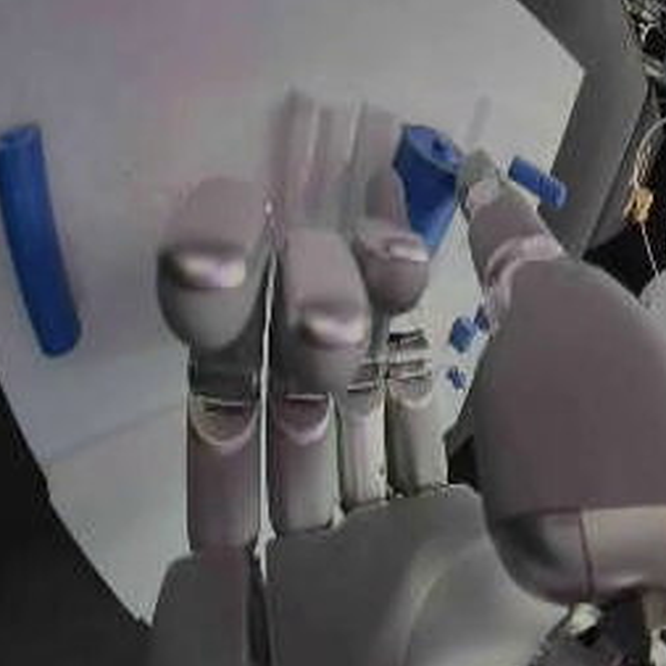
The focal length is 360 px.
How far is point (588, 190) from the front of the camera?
1.321 ft

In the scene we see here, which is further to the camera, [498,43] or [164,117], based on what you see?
[498,43]

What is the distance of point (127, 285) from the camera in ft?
0.40

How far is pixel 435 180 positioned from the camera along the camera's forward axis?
132 millimetres

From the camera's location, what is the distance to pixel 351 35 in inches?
4.67

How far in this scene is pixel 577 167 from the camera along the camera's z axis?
33.4 centimetres

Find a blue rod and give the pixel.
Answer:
(32, 232)

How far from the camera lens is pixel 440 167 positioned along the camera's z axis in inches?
5.09

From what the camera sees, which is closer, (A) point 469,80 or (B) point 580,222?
(A) point 469,80

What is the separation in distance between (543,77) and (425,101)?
13.0 centimetres

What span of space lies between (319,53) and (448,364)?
0.27 metres

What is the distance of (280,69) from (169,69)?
3.9 cm

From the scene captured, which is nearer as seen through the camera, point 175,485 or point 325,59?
point 325,59

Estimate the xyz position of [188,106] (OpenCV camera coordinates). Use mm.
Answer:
(-50, -56, 104)

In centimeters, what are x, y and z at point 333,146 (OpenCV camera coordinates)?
(-0.2, -6.2, 14.2)

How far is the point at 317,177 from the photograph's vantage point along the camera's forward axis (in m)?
0.15

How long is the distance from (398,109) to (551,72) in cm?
16.2

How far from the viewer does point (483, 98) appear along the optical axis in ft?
0.57
